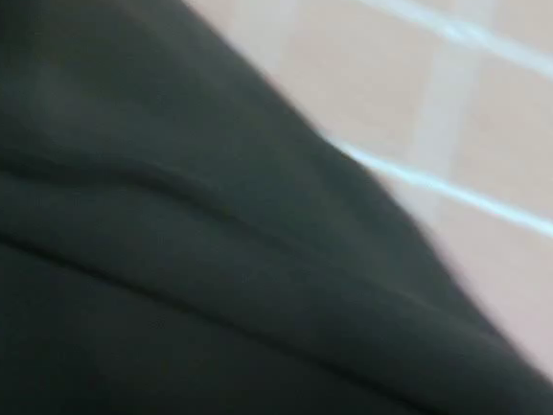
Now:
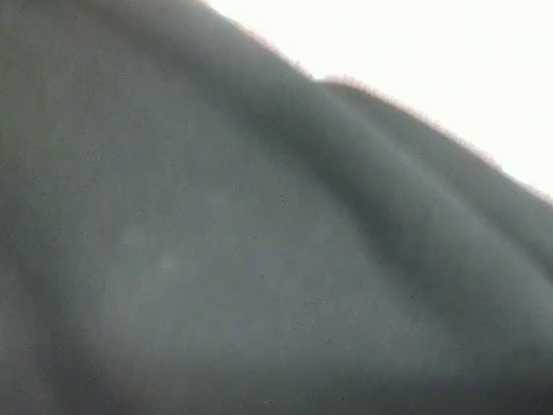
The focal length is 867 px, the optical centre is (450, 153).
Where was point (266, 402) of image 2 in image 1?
out of view
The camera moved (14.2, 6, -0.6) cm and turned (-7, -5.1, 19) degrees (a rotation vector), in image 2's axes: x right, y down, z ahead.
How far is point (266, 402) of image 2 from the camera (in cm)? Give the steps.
Match in image 1: out of view, so can't triangulate
Depth: about 19.3 cm
